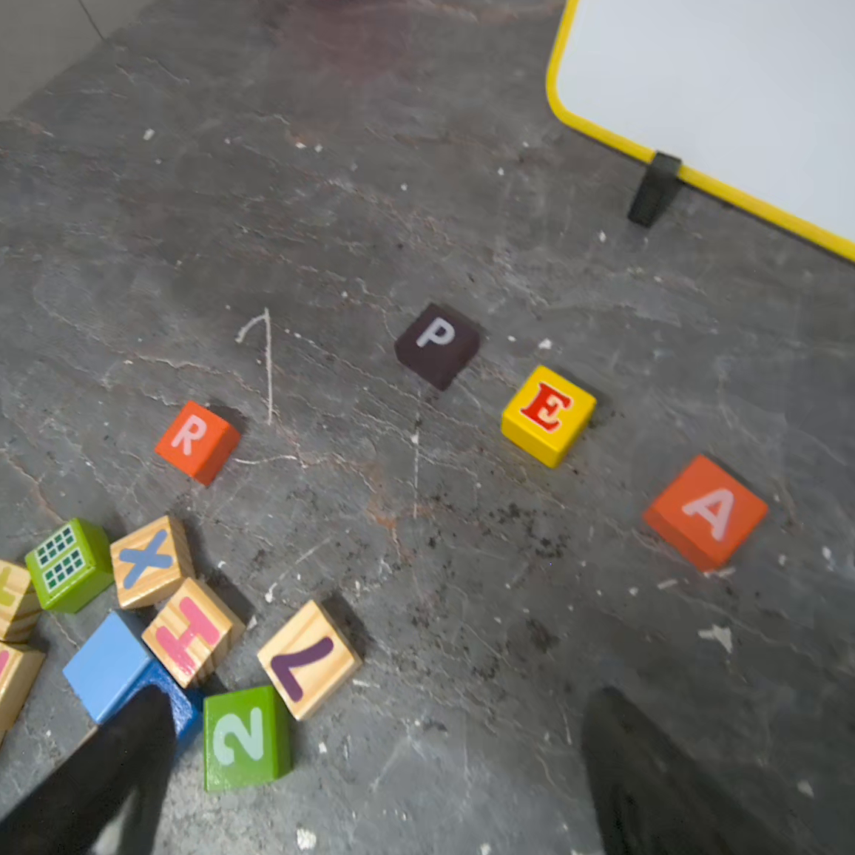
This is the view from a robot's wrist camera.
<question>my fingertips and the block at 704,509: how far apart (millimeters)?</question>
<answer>about 154 millimeters</answer>
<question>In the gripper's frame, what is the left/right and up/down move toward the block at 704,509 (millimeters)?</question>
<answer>120 millimeters to the right / 24 millimeters down</answer>
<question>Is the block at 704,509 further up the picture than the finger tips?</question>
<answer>yes</answer>
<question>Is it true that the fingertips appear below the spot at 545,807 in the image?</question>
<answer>no</answer>
